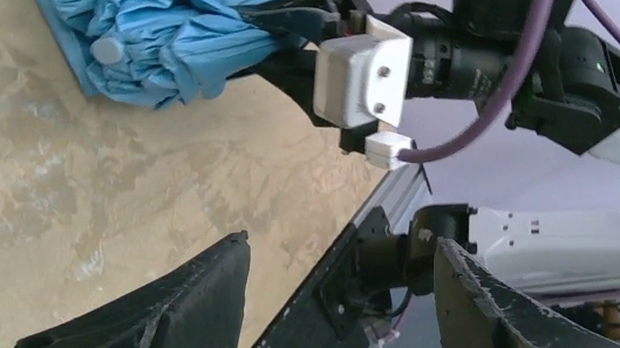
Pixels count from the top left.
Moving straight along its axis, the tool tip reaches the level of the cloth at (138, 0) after 19.7cm.
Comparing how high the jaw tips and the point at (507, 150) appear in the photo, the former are lower.
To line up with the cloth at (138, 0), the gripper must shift left.
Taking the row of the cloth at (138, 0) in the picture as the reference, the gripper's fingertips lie below it.
